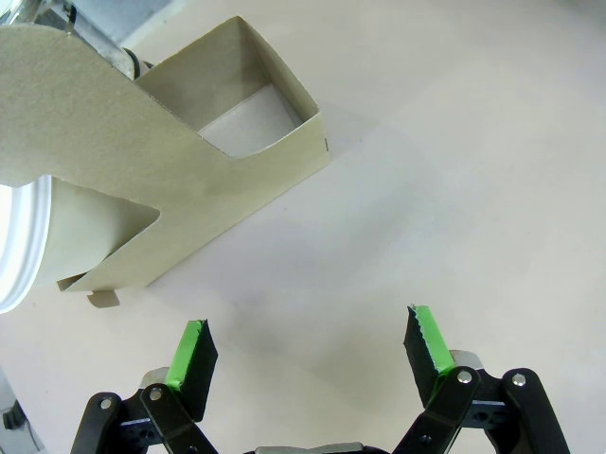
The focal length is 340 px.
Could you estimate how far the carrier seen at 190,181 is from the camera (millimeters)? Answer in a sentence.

Looking through the camera, the carrier seen at 190,181 is about 161mm away.

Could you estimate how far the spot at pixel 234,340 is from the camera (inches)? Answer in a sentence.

The spot at pixel 234,340 sits 9.7in from the camera.

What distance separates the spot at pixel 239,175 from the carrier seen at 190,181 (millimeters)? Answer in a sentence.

The distance separating the spot at pixel 239,175 and the carrier seen at 190,181 is roughly 32mm.

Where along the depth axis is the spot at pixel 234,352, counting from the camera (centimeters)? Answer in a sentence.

The camera sees the spot at pixel 234,352 at a depth of 24.4cm.

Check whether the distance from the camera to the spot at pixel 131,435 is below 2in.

no

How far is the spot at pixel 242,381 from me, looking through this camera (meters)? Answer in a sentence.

Relative to the camera, the spot at pixel 242,381 sits at a depth of 0.241m.

